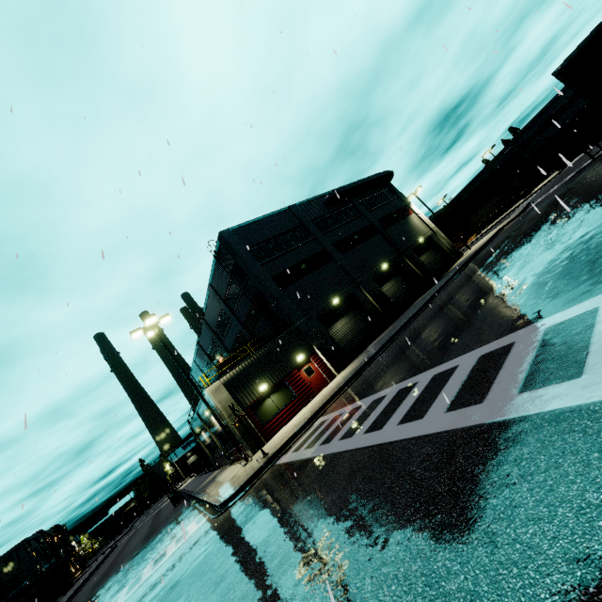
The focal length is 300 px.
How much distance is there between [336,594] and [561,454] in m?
2.89

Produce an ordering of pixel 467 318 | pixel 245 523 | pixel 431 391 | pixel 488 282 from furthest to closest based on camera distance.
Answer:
pixel 488 282 → pixel 467 318 → pixel 245 523 → pixel 431 391

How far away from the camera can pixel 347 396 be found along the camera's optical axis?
13.8 meters

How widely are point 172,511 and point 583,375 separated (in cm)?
3575

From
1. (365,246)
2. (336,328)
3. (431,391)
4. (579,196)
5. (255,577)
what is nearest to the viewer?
(255,577)

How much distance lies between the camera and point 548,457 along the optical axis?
2.96 metres

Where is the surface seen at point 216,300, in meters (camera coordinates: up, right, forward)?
(0.05, -9.04, 32.31)

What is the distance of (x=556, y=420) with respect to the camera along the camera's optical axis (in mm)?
3299

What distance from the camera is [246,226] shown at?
26.6 meters

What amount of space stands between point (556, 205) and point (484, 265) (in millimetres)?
5435

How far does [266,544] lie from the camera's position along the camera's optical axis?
20.1 ft

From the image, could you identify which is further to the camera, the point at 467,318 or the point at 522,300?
the point at 467,318

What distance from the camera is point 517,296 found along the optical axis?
8094mm

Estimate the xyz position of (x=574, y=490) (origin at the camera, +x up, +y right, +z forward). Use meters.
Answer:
(-1.57, 2.27, 2.50)

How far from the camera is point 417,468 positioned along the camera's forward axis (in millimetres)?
4480

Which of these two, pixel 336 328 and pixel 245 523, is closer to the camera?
pixel 245 523

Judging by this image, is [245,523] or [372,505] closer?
[372,505]

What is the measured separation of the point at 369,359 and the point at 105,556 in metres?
51.2

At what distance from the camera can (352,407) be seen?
437 inches

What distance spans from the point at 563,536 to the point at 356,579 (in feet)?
7.49

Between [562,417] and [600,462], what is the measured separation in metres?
0.82

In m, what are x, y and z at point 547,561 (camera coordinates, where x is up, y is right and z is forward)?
(-1.90, 1.80, 2.20)

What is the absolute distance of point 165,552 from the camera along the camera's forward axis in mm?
13430
